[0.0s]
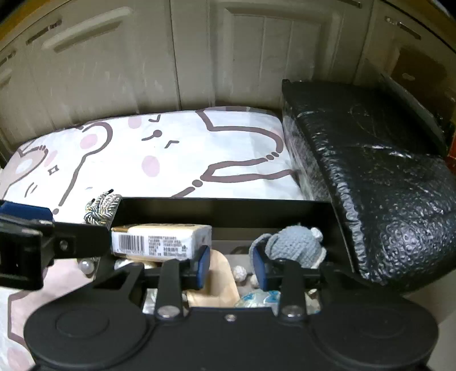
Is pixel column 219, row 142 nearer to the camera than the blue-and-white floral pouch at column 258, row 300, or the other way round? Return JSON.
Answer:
{"result": "blue-and-white floral pouch at column 258, row 300"}
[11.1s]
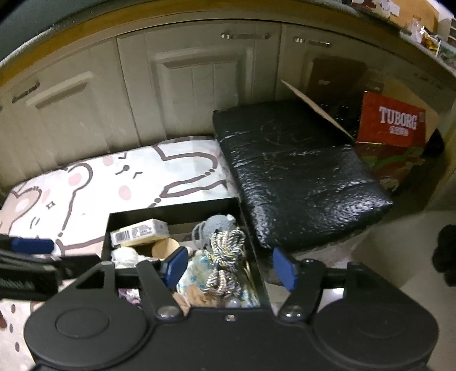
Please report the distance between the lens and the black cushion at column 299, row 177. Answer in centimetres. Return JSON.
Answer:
{"result_cm": 31.6}
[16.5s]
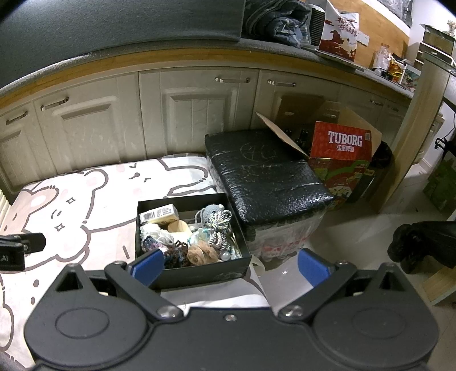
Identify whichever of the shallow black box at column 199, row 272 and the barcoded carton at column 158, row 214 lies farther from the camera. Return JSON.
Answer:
{"result": "barcoded carton"}
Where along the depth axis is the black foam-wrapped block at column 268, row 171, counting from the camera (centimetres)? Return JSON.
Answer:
{"result_cm": 52.0}
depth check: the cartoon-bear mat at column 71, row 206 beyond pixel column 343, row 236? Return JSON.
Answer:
{"result": false}
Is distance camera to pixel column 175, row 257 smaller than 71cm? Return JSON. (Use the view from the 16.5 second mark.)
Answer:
{"result": true}
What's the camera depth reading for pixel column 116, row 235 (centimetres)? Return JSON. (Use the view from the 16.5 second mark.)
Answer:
{"result_cm": 42.7}
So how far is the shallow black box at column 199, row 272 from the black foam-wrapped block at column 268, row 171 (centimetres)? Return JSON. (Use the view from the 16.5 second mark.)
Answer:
{"result_cm": 29.9}
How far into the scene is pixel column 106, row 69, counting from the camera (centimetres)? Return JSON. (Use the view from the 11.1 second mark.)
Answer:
{"result_cm": 33.0}
